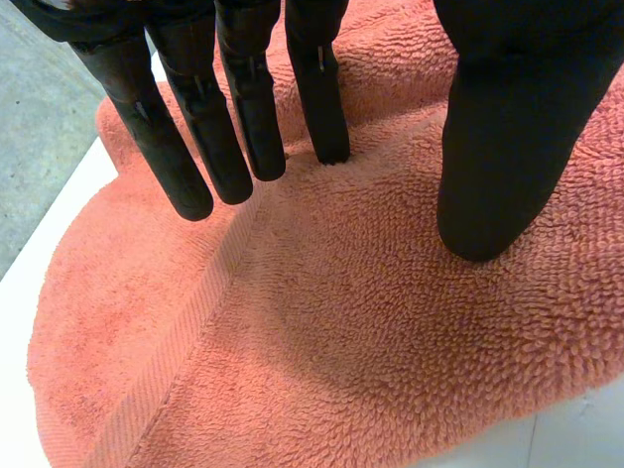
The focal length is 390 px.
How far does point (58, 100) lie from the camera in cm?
48.3

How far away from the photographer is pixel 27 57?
458mm

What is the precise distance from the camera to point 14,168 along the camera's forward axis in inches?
17.87

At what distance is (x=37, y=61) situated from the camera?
0.47 meters

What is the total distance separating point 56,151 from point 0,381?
0.936 ft

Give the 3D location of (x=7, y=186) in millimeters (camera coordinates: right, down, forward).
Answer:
(-356, -55, 450)

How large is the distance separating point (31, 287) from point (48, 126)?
20.9cm

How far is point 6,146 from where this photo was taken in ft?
1.47

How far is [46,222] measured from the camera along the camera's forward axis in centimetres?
46.0

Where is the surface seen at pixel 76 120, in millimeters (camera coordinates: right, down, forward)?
(-304, -147, 499)

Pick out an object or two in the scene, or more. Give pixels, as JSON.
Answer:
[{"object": "flat woven hem band", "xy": [181, 334]}]

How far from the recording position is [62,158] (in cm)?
48.9

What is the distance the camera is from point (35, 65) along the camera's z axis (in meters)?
0.46
